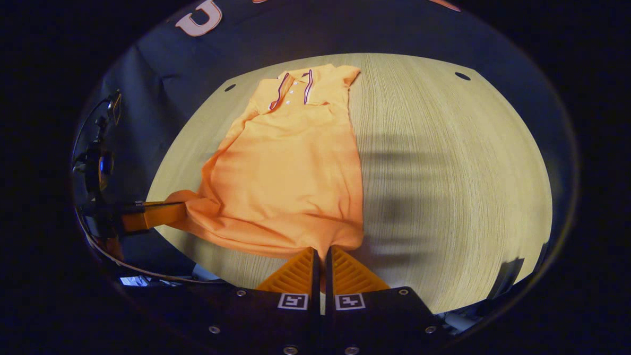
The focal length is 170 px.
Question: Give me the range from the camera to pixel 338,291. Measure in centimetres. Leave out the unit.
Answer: 7.7

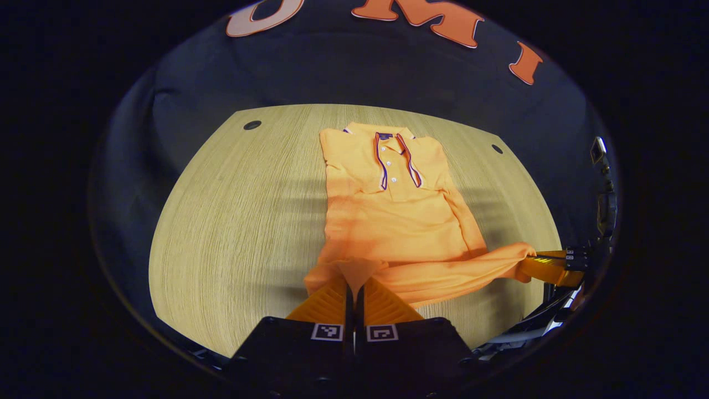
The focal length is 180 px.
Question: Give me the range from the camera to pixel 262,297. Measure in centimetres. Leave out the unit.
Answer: 18.3

